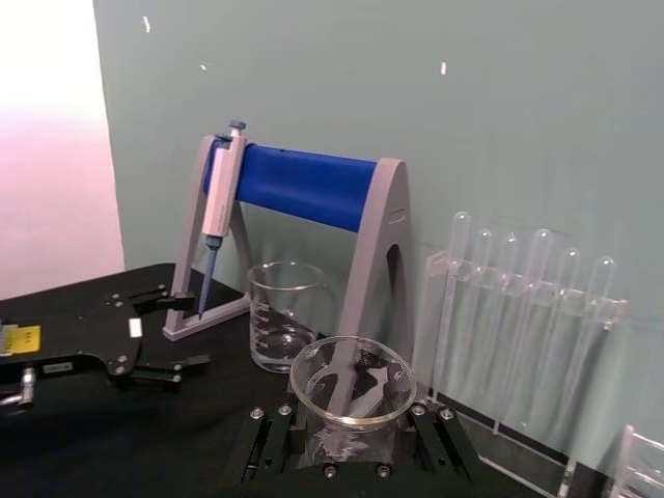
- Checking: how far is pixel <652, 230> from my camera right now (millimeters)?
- 320 mm
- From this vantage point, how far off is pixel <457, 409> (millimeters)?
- 457 mm
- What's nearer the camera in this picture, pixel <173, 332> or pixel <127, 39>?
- pixel <173, 332>
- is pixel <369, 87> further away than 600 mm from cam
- nope
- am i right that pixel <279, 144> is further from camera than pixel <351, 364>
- yep
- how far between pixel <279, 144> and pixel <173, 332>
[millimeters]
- 298 mm
